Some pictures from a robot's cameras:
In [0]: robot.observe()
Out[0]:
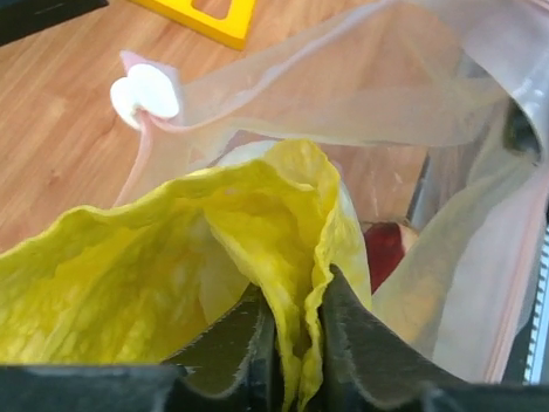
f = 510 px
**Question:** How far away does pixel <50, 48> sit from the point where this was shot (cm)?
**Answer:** 44.0 centimetres

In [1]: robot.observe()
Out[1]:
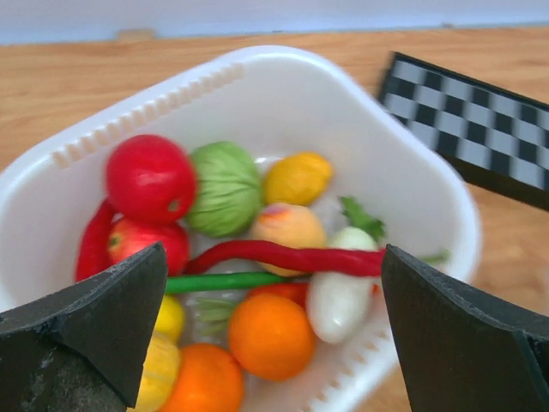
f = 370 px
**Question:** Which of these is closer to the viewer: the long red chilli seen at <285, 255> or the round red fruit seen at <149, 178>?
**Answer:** The round red fruit

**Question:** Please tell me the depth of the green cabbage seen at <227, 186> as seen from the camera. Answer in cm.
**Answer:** 35.4 centimetres

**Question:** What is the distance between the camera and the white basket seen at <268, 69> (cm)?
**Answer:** 37.1 centimetres

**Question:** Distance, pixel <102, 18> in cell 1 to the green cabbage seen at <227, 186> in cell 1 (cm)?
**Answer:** 38.6 centimetres

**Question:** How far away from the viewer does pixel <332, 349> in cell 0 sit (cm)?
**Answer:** 8.5 centimetres

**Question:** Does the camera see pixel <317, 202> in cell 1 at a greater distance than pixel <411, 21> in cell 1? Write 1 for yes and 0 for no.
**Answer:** 0

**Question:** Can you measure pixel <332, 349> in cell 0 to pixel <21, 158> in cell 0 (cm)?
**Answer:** 37.6 centimetres

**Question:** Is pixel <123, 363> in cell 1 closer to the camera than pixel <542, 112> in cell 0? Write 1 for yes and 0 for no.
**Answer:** 0

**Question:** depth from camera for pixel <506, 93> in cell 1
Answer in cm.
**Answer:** 53.4 centimetres

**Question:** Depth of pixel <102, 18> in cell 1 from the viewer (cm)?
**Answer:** 54.8 centimetres

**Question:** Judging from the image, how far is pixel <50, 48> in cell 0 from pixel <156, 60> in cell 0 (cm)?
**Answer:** 8.7 centimetres

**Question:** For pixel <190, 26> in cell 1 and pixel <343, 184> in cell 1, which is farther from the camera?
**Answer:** Pixel <190, 26> in cell 1

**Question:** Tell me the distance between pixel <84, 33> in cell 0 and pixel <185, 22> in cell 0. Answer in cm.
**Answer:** 8.7 centimetres

